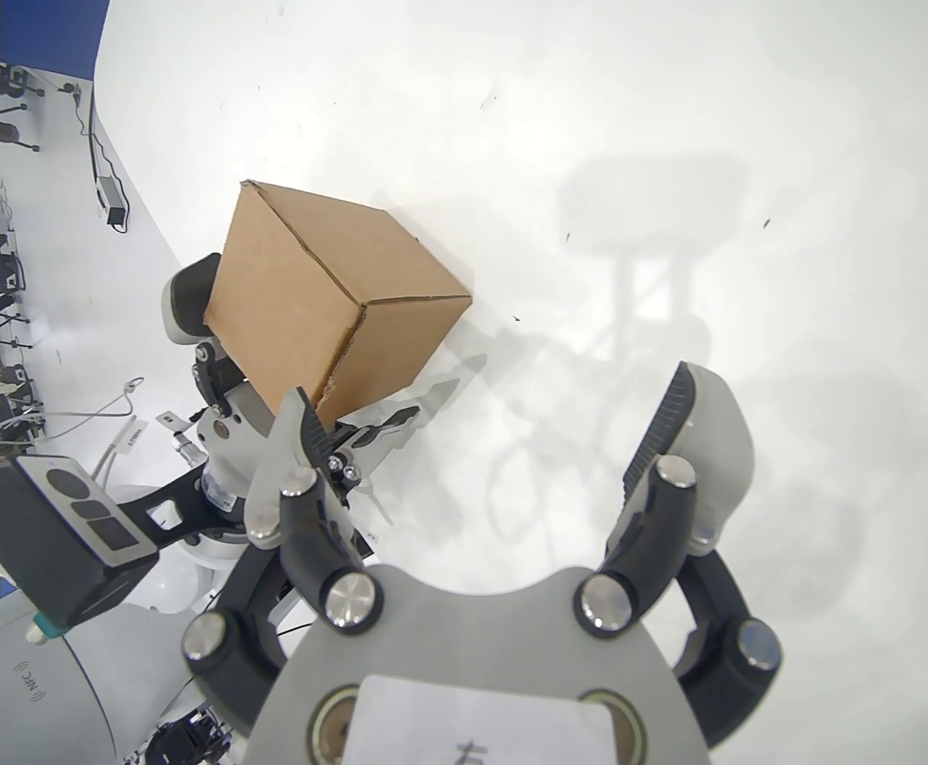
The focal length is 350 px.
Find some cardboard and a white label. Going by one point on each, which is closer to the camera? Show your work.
Cardboard: pixel (327, 298), depth ≈ 12.3 cm
White label: pixel (401, 721), depth ≈ 4.1 cm
Comparison: 4.1 < 12.3
Answer: white label
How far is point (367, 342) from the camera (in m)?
0.14
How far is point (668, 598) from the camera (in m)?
0.18
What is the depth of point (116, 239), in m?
1.55
